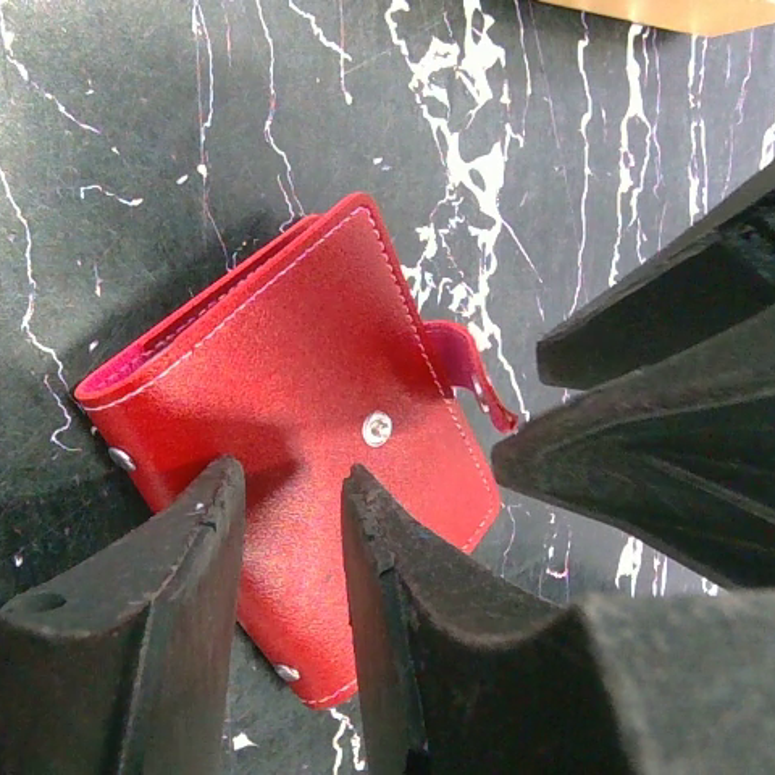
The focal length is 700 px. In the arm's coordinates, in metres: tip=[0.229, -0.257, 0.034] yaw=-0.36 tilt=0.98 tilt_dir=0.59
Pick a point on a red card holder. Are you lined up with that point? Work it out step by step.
Red card holder: pixel (294, 375)
Going straight down, the gripper lands at: (267, 470)
Error right in the image ≈ 0.006 m
Error up in the image ≈ 0.021 m
Image right, in the arm's axes = (cos(yaw), sin(yaw)) = (cos(-0.36), sin(-0.36)) = (0.936, -0.352)
Image up, in the arm's axes = (-sin(yaw), cos(yaw)) = (0.352, 0.936)
Move = error right * image right + error up * image up = 0.006 * (0.936, -0.352) + 0.021 * (0.352, 0.936) = (0.013, 0.018) m
Target = tip + move = (0.229, -0.257) + (0.013, 0.018) = (0.242, -0.239) m
Distance to move = sqrt(0.013^2 + 0.018^2) = 0.022 m
Lined up (within 0.02 m)? 0.022 >= 0.02, so no
